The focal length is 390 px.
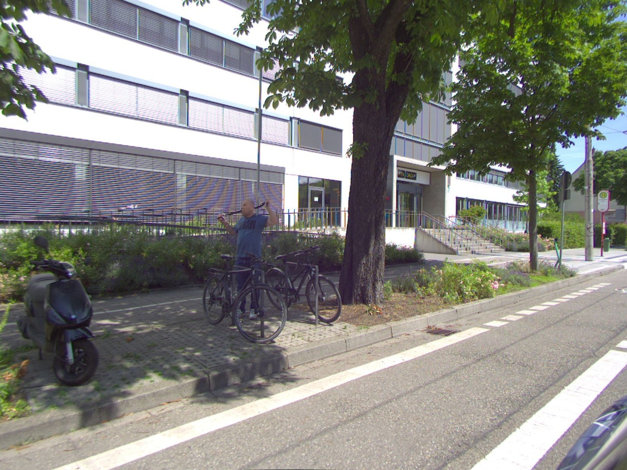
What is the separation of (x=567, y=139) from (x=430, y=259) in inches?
278

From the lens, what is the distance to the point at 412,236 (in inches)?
862

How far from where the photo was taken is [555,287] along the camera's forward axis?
1101 cm

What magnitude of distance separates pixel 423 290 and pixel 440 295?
0.40 metres

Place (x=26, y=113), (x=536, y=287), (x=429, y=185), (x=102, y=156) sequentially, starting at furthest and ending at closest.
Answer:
(x=429, y=185) → (x=102, y=156) → (x=536, y=287) → (x=26, y=113)

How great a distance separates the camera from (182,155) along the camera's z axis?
660 inches

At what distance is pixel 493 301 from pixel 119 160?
13950 millimetres

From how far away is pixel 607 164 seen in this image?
35.9 m

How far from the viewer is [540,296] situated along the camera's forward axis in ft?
31.6

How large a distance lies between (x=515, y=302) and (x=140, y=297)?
26.1 feet

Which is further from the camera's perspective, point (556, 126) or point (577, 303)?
point (556, 126)

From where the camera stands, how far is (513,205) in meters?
47.0

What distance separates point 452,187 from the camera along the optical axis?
33446mm

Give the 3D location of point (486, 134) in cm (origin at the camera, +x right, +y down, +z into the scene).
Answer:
(529, -297, 1223)

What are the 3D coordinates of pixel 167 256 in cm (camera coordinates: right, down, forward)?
(-354, 49, 922)

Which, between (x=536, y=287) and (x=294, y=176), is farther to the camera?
(x=294, y=176)

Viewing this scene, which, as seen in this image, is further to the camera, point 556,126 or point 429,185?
point 429,185

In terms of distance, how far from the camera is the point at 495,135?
1210cm

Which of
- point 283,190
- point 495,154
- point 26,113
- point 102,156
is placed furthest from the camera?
point 283,190

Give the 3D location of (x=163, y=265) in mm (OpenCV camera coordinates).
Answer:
(-3443, 678, 8791)

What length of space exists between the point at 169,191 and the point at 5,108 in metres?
13.3

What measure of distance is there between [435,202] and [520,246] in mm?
6199

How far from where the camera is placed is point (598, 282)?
39.7 feet
